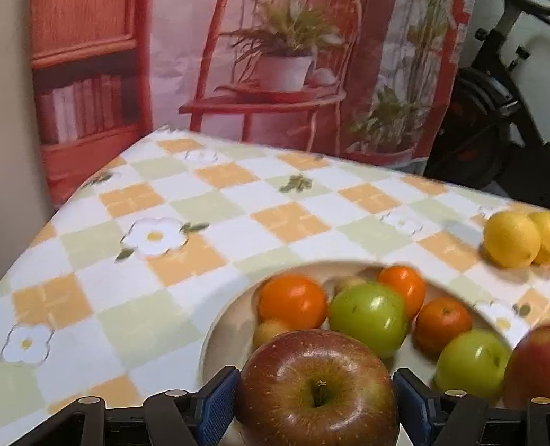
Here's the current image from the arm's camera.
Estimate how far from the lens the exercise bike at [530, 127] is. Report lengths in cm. 114cm
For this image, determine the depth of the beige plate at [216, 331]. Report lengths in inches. 9in
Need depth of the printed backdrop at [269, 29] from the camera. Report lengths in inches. 31in
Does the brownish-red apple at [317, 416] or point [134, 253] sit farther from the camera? Point [134, 253]
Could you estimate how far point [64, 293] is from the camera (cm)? 26cm
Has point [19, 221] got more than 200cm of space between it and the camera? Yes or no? No
